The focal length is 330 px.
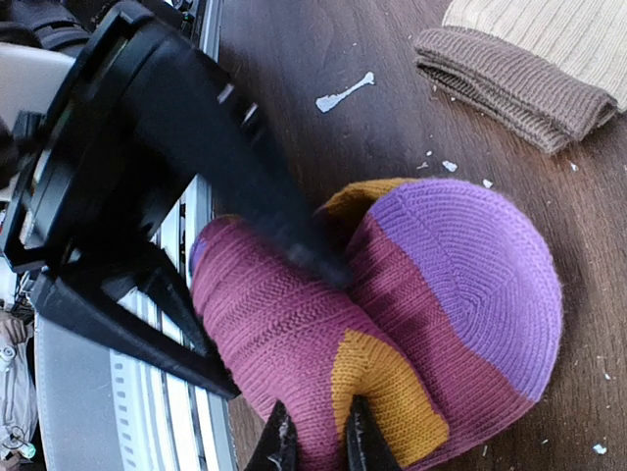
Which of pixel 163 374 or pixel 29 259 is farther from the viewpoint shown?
pixel 163 374

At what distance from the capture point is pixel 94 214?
8.9 centimetres

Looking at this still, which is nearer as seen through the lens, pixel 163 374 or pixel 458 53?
pixel 458 53

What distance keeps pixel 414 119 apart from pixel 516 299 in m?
0.07

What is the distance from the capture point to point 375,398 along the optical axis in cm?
7.4

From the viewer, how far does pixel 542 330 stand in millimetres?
66

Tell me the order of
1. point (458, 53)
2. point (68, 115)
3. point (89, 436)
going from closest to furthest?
1. point (68, 115)
2. point (458, 53)
3. point (89, 436)

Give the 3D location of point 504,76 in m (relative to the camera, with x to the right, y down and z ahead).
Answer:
(0.055, -0.047, 0.081)

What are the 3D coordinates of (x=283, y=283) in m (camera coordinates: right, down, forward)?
(-0.009, 0.013, 0.085)

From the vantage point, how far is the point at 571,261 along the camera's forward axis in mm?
76

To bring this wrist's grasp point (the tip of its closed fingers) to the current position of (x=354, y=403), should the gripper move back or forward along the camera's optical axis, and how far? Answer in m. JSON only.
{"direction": "back", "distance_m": 0.021}

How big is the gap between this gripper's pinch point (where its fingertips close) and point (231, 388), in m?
0.03

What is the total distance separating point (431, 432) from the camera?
0.236 feet

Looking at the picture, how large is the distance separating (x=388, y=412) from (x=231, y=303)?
0.166 feet

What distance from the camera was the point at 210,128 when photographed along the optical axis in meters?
0.07

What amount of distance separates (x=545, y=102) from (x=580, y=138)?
0.047 ft

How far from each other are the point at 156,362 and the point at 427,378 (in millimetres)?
81

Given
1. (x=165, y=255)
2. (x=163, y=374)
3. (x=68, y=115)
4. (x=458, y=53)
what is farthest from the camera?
(x=163, y=374)

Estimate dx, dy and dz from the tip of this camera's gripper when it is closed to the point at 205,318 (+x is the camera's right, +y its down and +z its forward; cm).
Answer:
(-3.6, -2.9, 0.3)

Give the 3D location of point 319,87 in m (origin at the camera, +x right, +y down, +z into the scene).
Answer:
(0.001, -0.067, 0.143)

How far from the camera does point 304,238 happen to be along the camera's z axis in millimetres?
81

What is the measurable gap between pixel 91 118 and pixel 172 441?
182 millimetres

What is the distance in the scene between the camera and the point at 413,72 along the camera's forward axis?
0.12 metres

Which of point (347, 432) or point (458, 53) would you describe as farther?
point (458, 53)

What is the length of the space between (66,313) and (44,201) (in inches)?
1.37

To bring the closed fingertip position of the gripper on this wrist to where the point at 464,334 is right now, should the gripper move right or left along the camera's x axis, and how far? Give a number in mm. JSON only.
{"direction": "right", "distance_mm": 38}

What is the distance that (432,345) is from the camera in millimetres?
86
